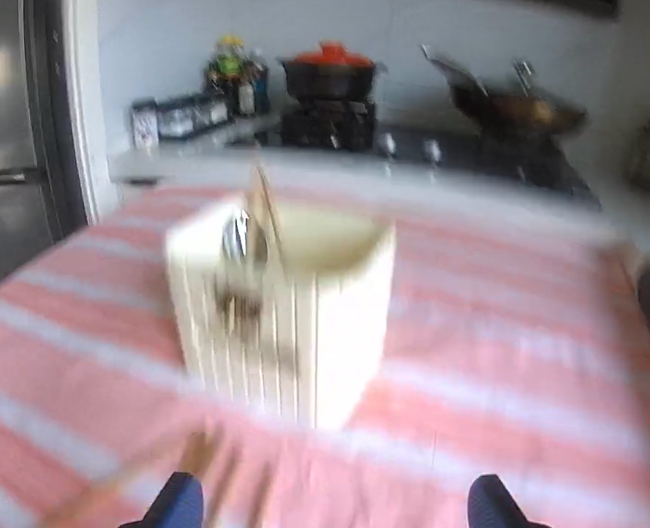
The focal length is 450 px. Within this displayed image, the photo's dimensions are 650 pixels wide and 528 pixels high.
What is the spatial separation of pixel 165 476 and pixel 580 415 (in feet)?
1.142

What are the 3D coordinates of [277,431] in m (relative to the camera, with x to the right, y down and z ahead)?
(-0.037, 0.126, 0.322)

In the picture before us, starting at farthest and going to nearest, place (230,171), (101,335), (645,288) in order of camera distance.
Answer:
1. (230,171)
2. (645,288)
3. (101,335)

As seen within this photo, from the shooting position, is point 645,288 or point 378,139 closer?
point 645,288

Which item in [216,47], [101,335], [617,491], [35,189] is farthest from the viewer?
[216,47]

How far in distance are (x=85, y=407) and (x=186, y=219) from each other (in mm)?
392

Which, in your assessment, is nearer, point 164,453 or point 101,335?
point 164,453

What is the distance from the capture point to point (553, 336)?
0.436 m

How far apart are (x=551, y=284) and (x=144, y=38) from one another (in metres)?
0.969

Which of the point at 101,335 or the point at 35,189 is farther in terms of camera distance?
the point at 35,189

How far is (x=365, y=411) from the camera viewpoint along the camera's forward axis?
1.122 feet

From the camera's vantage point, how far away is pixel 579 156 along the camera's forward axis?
1.066m

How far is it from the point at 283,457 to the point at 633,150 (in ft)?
3.944

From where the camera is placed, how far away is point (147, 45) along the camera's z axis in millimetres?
911

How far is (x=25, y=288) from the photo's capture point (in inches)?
20.04

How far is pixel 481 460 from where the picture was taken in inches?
11.71

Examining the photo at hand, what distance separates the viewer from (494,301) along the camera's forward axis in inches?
19.31

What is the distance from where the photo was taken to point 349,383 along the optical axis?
12.30 inches

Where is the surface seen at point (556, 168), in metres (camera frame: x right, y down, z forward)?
(0.462, -0.214, 0.818)

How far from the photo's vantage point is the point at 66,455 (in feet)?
0.945

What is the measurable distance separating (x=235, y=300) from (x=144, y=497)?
153 mm

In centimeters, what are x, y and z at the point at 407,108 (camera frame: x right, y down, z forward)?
(22.4, -44.2, 119.4)

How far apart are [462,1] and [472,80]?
49.9 centimetres
